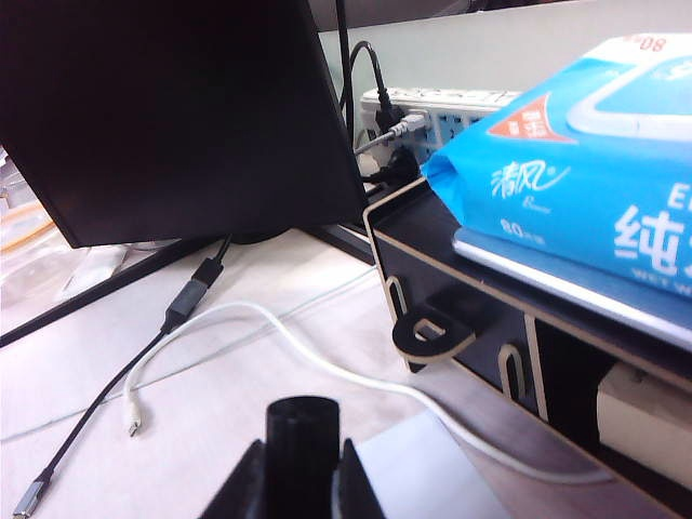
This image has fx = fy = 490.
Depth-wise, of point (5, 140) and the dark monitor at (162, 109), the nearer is the dark monitor at (162, 109).
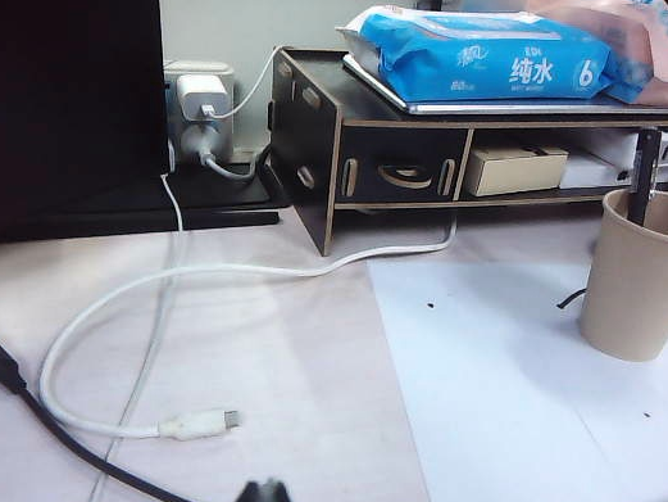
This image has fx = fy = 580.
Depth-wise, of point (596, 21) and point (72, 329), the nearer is point (72, 329).
